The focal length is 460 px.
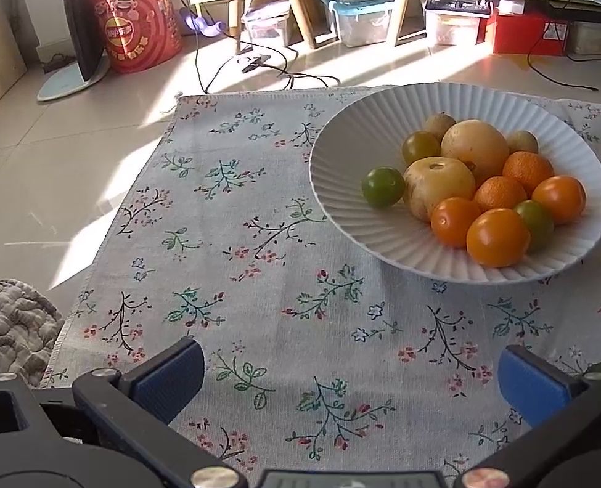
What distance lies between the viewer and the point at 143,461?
0.220 feet

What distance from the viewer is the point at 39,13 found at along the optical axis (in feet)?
4.49

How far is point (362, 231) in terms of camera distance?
26.6 cm

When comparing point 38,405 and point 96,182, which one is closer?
point 38,405

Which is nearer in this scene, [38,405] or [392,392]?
[38,405]

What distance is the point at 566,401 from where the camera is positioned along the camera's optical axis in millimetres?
88

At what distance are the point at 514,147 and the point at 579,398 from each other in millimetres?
262

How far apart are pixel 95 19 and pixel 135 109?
36.4 cm

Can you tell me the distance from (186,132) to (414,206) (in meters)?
0.23

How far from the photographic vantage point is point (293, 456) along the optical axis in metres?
0.22

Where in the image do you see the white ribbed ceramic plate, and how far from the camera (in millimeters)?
[346,164], 319 millimeters

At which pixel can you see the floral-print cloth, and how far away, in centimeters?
(254, 251), 30.9 centimeters

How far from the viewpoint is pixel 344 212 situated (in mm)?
279

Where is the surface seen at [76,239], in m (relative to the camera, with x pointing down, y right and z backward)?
(-0.007, -0.456, -0.856)

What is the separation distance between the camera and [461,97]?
13.85 inches

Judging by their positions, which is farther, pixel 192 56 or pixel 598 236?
pixel 192 56

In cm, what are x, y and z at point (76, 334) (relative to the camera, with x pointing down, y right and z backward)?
(5.9, -14.8, -27.3)

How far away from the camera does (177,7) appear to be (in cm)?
126.6

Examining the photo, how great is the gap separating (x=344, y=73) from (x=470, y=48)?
0.38m
